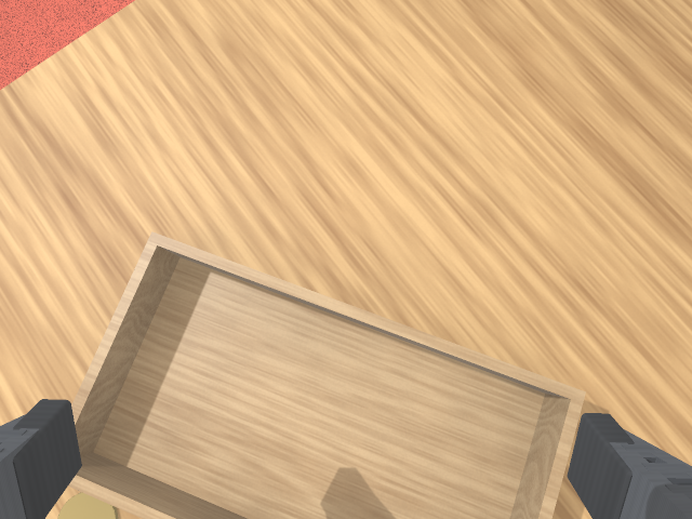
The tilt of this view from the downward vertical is 11°.
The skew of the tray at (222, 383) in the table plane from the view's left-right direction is 20°.
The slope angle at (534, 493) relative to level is 90°.
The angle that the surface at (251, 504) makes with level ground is 0°.
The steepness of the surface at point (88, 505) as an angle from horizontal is 0°.
